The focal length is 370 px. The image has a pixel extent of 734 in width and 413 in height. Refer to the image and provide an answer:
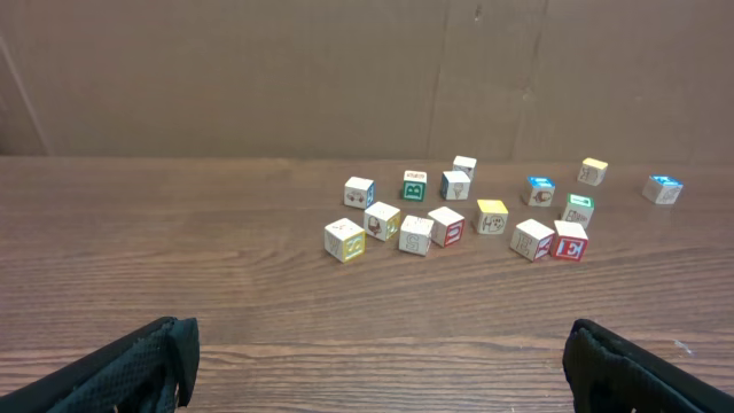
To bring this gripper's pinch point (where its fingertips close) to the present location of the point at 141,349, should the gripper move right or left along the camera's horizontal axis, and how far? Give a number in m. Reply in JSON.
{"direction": "left", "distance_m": 0.046}

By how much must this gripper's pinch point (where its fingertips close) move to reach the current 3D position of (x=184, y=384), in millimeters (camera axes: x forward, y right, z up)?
(-1, -46, -11)

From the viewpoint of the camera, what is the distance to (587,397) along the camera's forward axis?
85 mm

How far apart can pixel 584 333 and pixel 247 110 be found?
580 millimetres

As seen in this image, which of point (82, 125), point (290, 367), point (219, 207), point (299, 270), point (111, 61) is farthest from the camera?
point (82, 125)

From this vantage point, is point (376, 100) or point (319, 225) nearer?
point (319, 225)

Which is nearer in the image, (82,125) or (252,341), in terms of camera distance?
(252,341)

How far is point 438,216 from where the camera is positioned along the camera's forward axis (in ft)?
1.362

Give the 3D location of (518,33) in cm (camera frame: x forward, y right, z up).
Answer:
(53.9, 21.9, 25.2)

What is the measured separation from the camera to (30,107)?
1.872 ft

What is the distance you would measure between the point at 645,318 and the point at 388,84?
1.415 ft

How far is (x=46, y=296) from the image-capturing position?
1.072ft

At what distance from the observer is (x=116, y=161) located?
0.572 m

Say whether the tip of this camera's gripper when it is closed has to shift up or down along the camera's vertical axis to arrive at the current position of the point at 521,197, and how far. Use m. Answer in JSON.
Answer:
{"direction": "up", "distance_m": 0.047}

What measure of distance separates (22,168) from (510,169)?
74.3 cm

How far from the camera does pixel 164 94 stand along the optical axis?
1.859 ft

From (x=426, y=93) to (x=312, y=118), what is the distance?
0.597 feet

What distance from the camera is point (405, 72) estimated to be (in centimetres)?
55.9

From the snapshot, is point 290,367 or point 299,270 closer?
point 290,367

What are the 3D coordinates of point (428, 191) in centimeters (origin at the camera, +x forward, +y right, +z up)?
(53.1, 8.5, 2.3)

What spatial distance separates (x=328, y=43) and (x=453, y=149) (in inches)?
10.27

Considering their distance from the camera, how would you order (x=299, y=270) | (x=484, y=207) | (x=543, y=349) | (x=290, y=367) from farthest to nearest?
(x=484, y=207), (x=299, y=270), (x=543, y=349), (x=290, y=367)

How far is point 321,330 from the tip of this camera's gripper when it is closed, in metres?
0.226

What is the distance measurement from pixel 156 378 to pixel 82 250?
0.390 m

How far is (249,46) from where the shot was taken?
0.536 metres

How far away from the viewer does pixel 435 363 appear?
0.285m

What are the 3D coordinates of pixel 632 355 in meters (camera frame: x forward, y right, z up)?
(0.073, 0.052, -0.029)
